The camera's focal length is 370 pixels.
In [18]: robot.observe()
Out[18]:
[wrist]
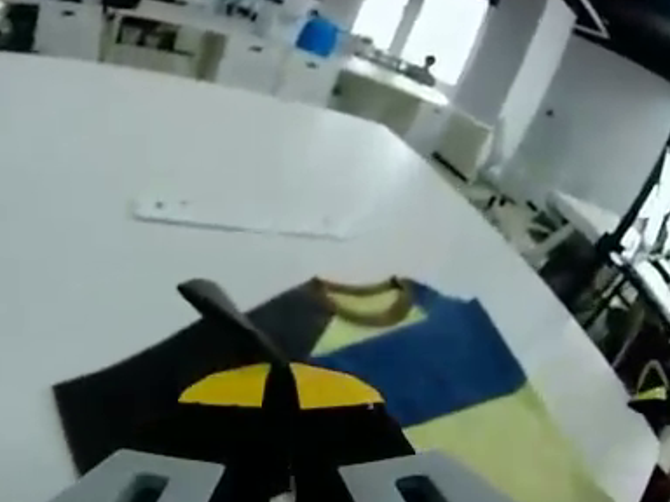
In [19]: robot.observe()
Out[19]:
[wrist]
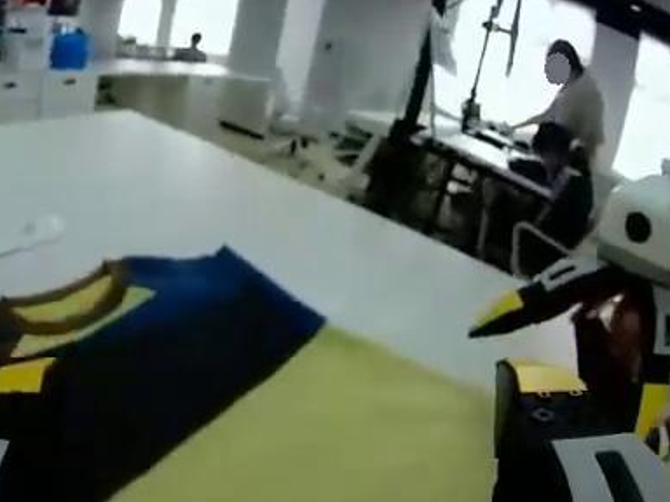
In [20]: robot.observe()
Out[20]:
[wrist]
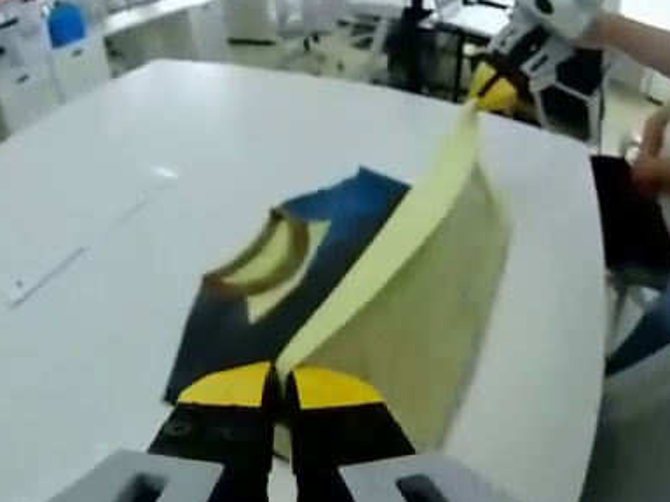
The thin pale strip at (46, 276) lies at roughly 33.6 cm from the camera.
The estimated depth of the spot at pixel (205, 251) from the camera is 37.8 cm.
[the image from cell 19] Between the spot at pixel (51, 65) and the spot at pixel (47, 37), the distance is 21.2 cm.
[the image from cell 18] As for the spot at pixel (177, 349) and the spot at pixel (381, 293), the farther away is the spot at pixel (381, 293).
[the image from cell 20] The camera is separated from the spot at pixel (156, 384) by 26.9 cm.
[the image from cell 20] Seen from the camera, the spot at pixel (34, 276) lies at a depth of 33.3 cm.
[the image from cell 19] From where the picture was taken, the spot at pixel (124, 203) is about 43.5 cm away.
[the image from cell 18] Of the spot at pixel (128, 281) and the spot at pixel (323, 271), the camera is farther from the spot at pixel (323, 271).
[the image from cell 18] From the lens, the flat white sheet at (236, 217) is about 43.2 cm away.
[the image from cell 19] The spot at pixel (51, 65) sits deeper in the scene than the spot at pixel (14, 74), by 27.6 cm.
